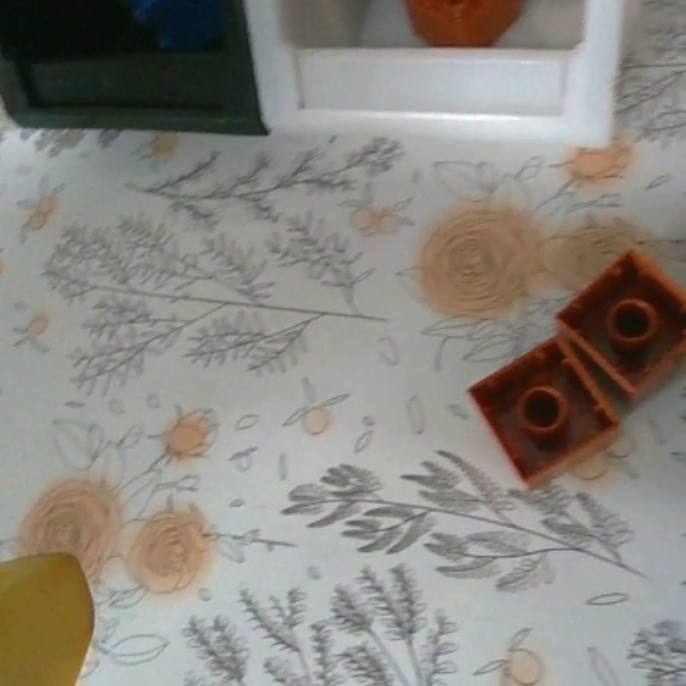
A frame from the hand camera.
If you faced the camera, which of your ears, right or left, would be farther from the reddish-brown lego near column 542, row 403?
Right
To centre the reddish-brown lego near column 542, row 403 in the shot, which way should the camera pan, left or right?
Right
Treating the picture as a map oriented with north at the top, which is further south: the reddish-brown lego near column 542, row 403 or the brown lego near column 463, row 2?
The reddish-brown lego
Which side of the photo is the brown lego near column 463, row 2 on, right or left?
Right
